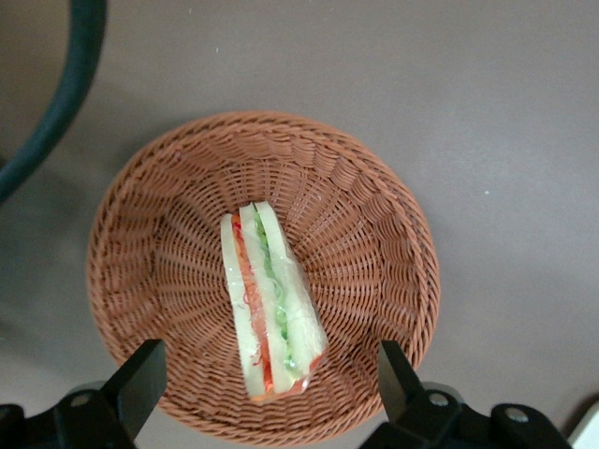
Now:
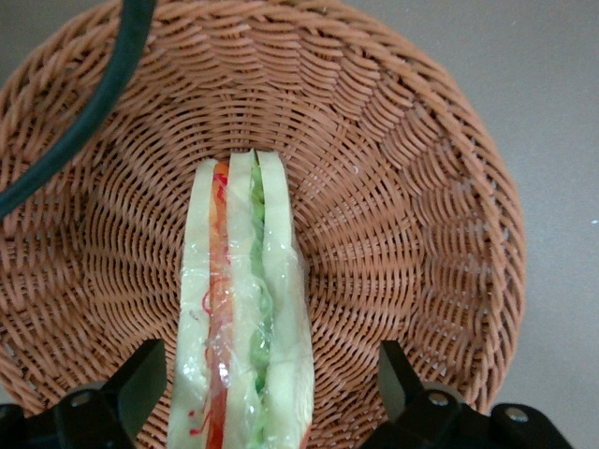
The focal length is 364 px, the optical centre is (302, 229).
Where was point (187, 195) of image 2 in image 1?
[218, 239]
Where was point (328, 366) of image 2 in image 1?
[335, 329]
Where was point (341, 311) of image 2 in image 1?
[332, 290]
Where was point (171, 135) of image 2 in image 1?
[199, 203]
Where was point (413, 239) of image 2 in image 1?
[368, 233]
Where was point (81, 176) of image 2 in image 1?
[148, 242]
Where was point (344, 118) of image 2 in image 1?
[304, 167]
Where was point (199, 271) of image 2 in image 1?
[237, 283]
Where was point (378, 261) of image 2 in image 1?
[348, 252]
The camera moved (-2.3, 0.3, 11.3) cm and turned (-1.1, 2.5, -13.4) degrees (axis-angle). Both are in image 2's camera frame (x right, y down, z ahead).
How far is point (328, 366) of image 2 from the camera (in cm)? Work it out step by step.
In image 1: (335, 329)
Lens distortion: small
Without the rotation = (335, 329) rotated by (1.1, -2.5, 13.4) degrees = (296, 324)
Disparity in y = 324 - 366 = -42 px
Pixels from centre = 324 - 229 = 95 px
Depth = (focal length × move down - pixels from centre × move ahead) / disparity = (364 × 0.3 - 95 × 11.3) / (-42) = (109.2 - 1073.5) / (-42) = -964.3 / (-42) = 23.0 cm
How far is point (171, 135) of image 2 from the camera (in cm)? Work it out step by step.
In image 1: (199, 203)
Lens distortion: small
Without the rotation = (199, 203) rotated by (1.1, -2.5, 13.4) degrees = (191, 170)
Disparity in y = 170 - 135 = 35 px
Pixels from centre = 170 - 229 = -59 px
Depth = (focal length × move down - pixels from centre × move ahead) / disparity = (364 × 0.3 - (-59) × 11.3) / 35 = (109.2 - (-666.7)) / 35 = 775.9 / 35 = 22.2 cm
